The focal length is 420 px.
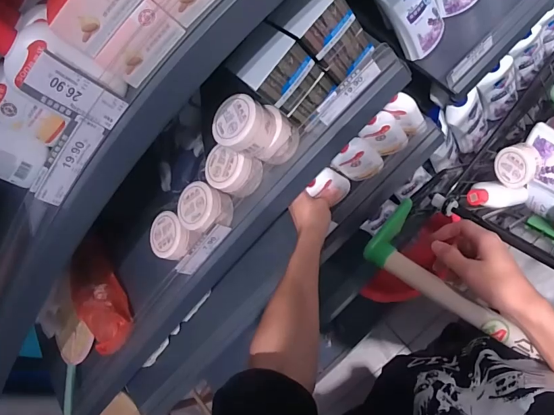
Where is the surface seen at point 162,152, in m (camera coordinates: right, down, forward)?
(-0.171, -0.074, 0.594)

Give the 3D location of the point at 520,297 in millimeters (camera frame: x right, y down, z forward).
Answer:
(220, 93, 335)

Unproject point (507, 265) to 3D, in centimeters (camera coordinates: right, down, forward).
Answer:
(21.9, 6.3, 35.6)

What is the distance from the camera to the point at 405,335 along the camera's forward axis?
1309 mm

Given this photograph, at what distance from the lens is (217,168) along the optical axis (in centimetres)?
55.0

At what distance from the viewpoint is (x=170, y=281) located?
0.581 metres

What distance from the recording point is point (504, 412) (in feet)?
0.964

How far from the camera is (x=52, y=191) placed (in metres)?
0.363

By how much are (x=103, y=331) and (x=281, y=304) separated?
0.340 m

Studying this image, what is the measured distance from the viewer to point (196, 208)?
0.556 meters

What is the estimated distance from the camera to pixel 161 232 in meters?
0.584

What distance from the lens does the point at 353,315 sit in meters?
1.273

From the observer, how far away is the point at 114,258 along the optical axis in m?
0.717

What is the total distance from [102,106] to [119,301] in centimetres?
40.6
